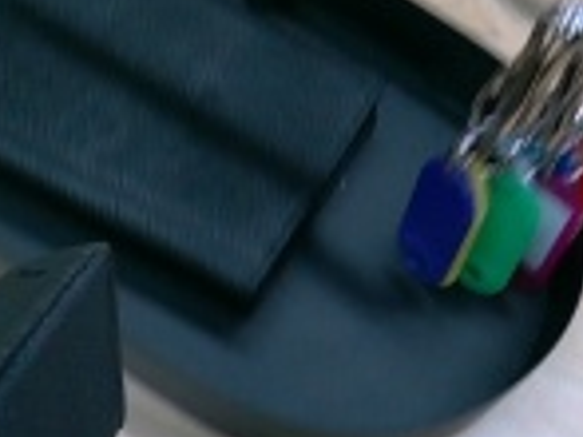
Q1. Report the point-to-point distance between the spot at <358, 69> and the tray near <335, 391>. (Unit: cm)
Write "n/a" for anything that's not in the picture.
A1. 12.3cm

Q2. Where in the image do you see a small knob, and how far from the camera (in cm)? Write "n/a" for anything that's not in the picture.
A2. n/a

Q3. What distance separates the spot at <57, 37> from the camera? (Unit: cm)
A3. 28.4cm

